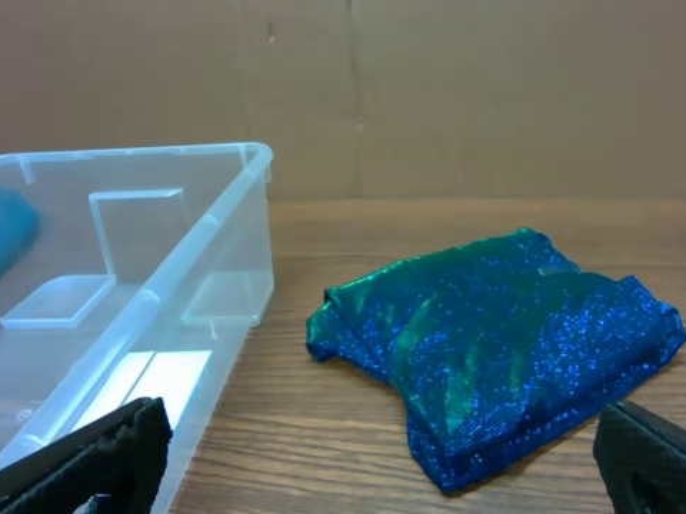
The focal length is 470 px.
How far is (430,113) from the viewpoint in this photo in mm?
577

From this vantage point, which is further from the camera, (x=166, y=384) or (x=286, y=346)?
(x=286, y=346)

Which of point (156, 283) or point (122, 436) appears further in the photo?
point (156, 283)

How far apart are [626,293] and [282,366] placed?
0.267 meters

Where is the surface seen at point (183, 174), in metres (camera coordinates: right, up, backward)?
(-0.145, 0.075, -0.437)

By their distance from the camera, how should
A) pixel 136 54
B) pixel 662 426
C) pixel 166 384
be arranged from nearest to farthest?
pixel 662 426 → pixel 166 384 → pixel 136 54

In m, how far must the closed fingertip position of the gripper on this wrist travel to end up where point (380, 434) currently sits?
0.223

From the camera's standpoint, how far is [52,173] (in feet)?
1.497

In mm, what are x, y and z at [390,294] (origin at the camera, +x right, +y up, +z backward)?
(37, -29, -356)

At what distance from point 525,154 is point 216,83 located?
40.8cm

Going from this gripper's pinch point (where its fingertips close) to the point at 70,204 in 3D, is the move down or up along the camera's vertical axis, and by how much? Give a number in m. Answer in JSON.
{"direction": "up", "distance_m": 0.085}

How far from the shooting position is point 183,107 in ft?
2.079

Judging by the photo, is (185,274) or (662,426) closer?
(662,426)

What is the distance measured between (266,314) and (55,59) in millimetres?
483

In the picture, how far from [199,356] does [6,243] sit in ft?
0.943

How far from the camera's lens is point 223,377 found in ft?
1.157

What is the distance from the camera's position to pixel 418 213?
0.584 m

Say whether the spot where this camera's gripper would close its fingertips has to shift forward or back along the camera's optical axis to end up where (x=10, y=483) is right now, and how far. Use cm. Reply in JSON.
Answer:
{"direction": "back", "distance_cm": 3.1}

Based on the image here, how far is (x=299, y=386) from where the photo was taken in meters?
0.347

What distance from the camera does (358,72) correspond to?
1.874ft

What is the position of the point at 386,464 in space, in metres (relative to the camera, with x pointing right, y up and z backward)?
(0.027, -0.127, -0.282)

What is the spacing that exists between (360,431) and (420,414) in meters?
0.054

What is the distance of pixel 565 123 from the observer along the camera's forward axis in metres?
0.550

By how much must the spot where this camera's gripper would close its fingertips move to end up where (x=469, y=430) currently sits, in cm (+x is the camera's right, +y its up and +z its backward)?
(6.3, -6.2, -15.9)

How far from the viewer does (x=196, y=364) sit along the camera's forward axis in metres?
0.296

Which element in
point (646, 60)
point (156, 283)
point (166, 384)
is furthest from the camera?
point (646, 60)

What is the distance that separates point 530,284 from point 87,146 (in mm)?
635
